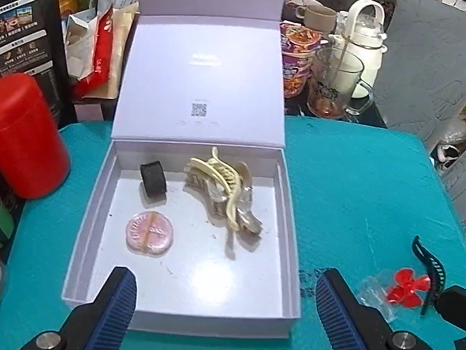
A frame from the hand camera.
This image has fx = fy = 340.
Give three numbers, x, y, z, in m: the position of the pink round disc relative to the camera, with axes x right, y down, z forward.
-0.083, 0.056, 0.380

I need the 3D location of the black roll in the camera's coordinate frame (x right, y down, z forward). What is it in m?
-0.082, -0.004, 0.402

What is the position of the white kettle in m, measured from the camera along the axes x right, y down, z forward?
0.255, -0.273, 0.522

